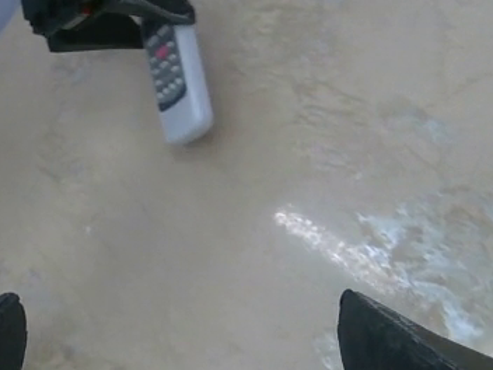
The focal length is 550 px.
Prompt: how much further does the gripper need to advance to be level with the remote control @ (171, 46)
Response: approx. 28.6 cm

